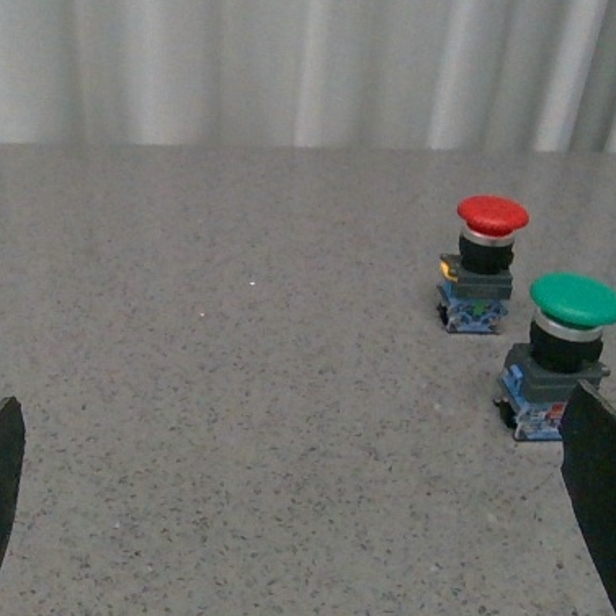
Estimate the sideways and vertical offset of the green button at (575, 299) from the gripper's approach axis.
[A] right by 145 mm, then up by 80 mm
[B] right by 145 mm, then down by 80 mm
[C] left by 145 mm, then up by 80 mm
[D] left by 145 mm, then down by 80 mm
B
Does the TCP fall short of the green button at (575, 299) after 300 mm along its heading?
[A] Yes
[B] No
B
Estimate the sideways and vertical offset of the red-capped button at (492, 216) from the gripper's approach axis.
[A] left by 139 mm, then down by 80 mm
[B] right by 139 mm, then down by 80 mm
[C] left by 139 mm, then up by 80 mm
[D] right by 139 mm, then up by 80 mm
B
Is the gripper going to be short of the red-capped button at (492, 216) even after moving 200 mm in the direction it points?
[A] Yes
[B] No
A
